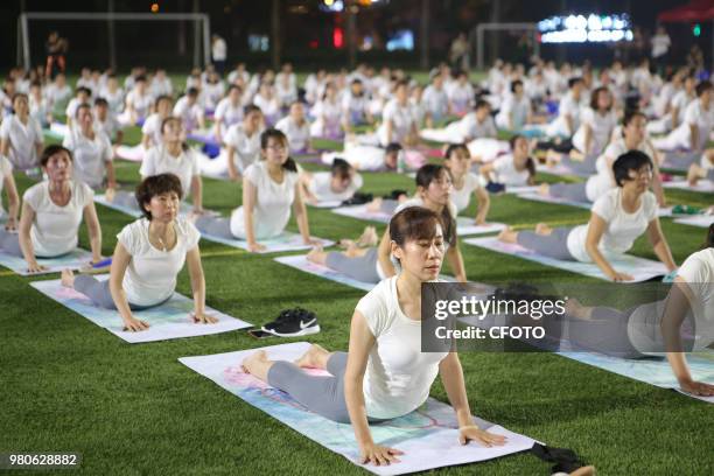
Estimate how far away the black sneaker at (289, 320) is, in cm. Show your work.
Opposite edges: (259, 330), (318, 323)
Physical size parallel to the image plane ≈ 32.4 cm
Apparent size = √((318 − 259)² + (330 − 323)²) = 59 px
Focal length ≈ 1070 px
Depth = focal length × physical size / apparent size = 1070 × 32.4 / 59 = 587.6 cm
